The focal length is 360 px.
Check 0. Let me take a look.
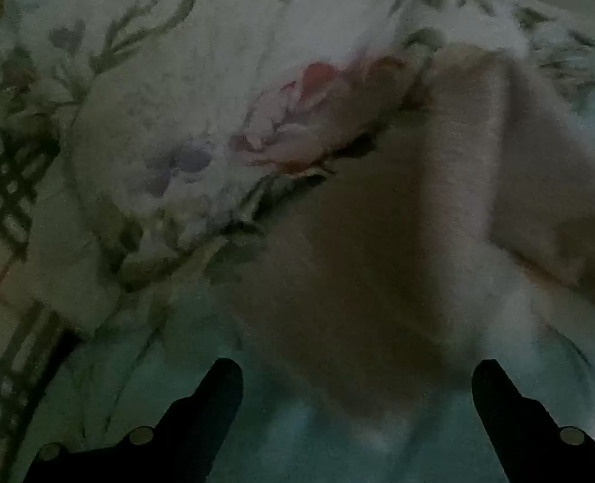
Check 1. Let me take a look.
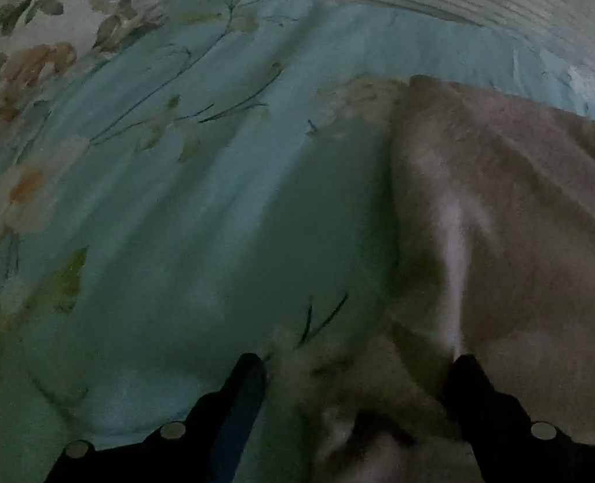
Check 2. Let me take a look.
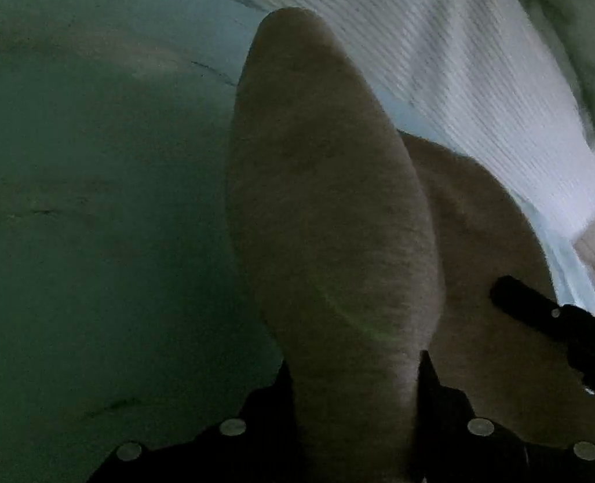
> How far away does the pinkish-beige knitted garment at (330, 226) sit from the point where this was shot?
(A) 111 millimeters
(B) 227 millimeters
A
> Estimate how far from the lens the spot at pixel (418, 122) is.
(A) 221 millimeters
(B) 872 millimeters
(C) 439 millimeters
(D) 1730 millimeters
C
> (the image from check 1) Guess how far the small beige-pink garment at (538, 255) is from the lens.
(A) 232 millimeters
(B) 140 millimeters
B
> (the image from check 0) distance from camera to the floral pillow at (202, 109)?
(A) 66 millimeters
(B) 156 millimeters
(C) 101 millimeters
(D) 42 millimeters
B
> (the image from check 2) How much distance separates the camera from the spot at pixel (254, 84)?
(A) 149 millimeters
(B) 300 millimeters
A
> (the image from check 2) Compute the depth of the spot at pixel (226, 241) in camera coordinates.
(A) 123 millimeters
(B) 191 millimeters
B
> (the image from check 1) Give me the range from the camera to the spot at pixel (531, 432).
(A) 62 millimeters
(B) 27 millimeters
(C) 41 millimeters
A
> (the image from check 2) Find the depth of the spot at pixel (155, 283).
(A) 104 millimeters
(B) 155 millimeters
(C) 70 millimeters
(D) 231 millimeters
B
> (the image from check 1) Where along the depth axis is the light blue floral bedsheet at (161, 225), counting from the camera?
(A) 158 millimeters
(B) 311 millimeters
A
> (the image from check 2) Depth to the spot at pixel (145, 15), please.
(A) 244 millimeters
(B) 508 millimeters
A
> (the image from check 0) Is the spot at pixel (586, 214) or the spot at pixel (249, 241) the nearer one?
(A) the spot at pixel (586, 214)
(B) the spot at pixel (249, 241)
A
